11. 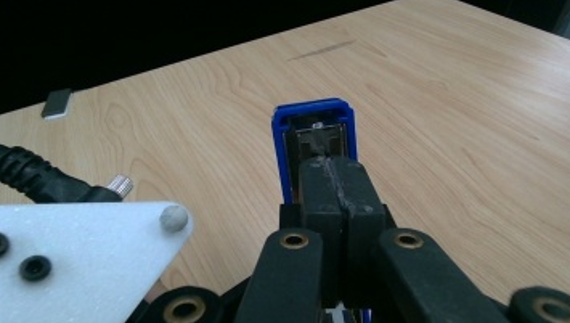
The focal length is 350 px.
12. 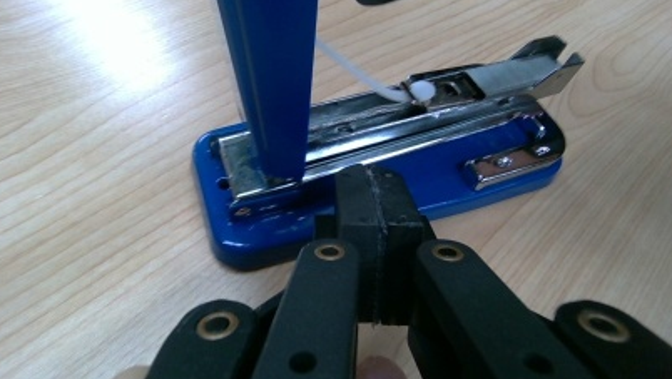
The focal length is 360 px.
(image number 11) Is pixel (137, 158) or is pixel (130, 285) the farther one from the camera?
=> pixel (137, 158)
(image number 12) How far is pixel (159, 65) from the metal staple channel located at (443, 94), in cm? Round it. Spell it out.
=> twelve centimetres
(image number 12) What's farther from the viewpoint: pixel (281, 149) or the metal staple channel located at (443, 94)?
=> the metal staple channel located at (443, 94)
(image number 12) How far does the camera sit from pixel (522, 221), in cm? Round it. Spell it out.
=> thirteen centimetres
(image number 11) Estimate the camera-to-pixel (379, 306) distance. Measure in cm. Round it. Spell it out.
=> seven centimetres
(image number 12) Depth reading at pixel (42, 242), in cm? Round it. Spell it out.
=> ten centimetres
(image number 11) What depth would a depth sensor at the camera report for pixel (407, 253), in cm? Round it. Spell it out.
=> seven centimetres
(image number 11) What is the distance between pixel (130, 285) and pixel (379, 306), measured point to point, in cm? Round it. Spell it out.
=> five centimetres
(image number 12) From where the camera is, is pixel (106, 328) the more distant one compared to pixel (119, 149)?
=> no
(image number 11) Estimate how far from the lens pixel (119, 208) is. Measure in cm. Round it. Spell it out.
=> seven centimetres
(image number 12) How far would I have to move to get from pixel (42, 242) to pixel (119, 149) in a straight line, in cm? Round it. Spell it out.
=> four centimetres
